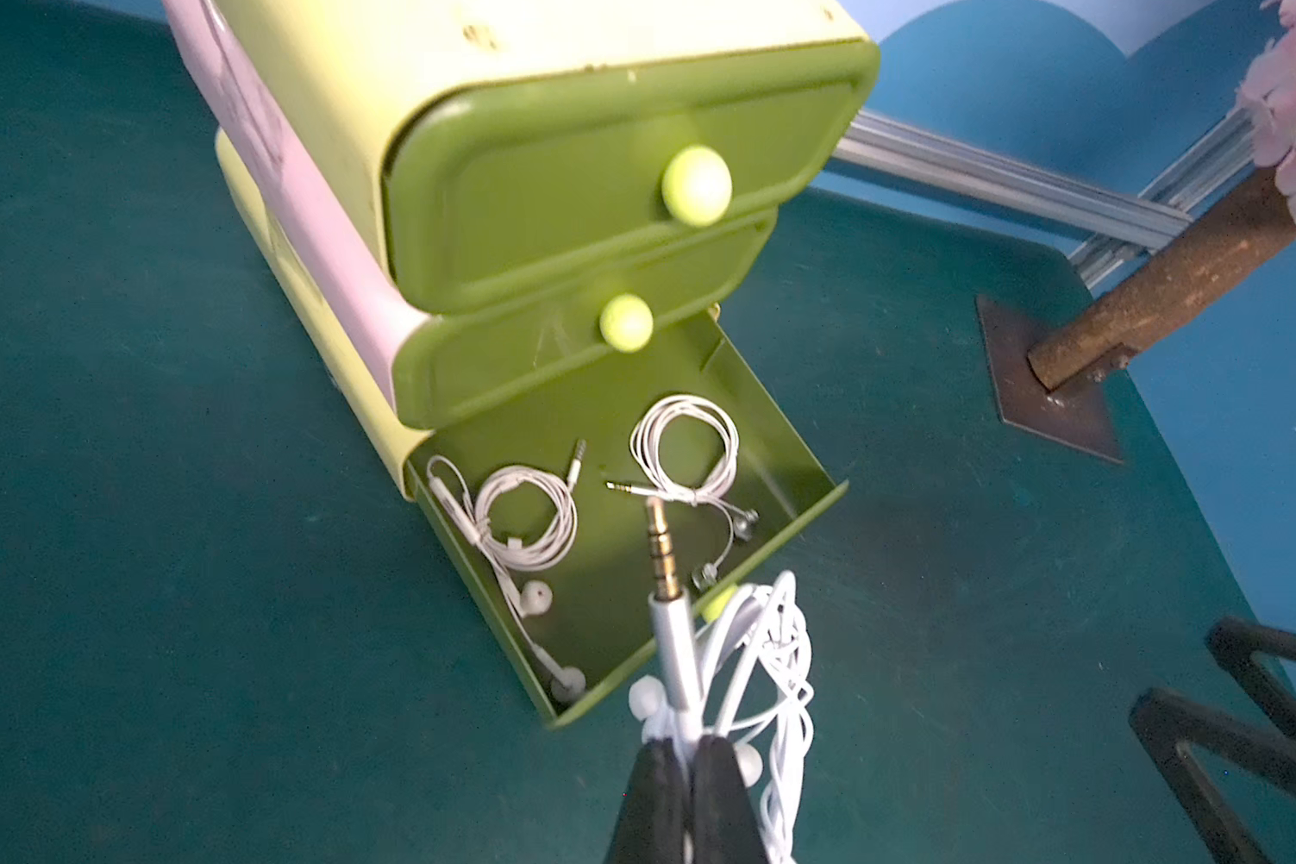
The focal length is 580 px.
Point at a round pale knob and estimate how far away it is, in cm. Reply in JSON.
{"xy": [695, 177], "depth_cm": 18.3}
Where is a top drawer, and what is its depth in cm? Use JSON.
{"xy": [522, 188], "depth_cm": 15.3}
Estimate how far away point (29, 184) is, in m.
0.303
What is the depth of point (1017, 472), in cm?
46.2
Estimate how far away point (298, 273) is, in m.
0.259
